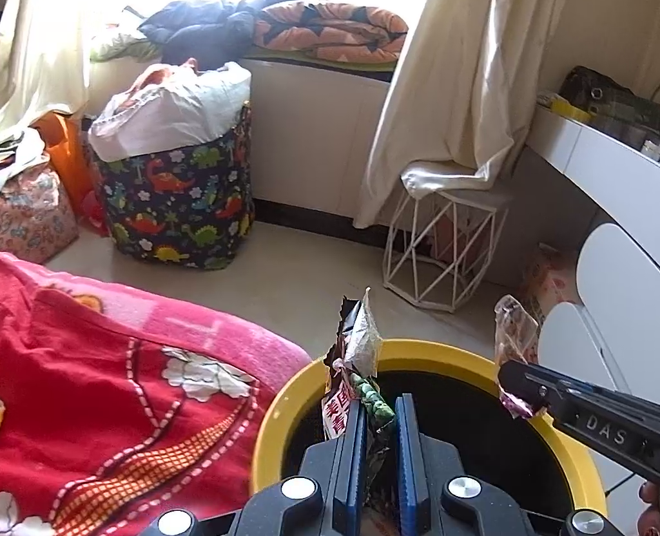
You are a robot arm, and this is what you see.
Distance from the spot at pixel (430, 71) to the spot at pixel (555, 178) in metres? Answer: They're about 0.59m apart.
How far off is the bin near (280, 418) from whoever took this picture in metres? Answer "missing" if you can't see it. Answer: 0.25m.
